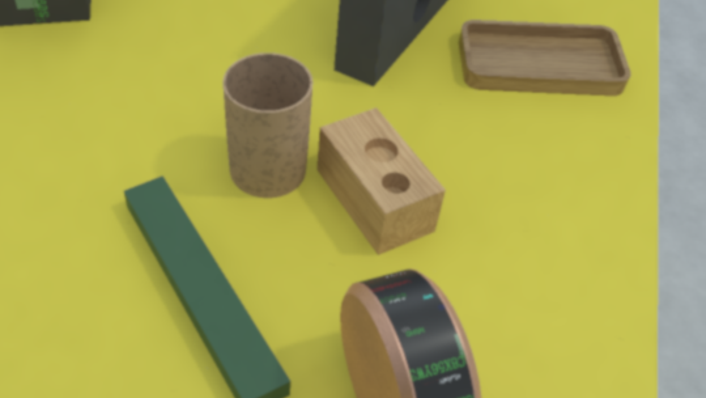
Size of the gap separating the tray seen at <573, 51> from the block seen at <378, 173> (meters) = 0.096 meters
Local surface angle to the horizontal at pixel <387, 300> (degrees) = 17 degrees
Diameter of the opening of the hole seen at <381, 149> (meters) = 0.020 meters
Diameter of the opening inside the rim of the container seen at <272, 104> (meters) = 0.048 meters
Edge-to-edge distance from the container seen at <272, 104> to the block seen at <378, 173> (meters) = 0.006 meters
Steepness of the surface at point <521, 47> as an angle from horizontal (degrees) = 0 degrees
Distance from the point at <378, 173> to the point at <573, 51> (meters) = 0.220 meters
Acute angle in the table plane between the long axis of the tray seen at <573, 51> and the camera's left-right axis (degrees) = 0 degrees
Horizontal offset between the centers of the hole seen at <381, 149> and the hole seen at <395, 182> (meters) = 0.026 meters
